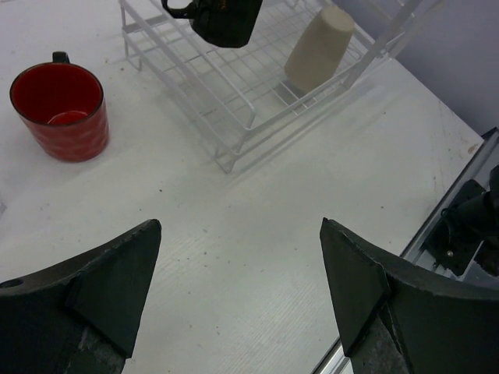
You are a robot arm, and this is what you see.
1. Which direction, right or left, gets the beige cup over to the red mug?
left
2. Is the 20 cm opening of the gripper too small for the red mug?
no
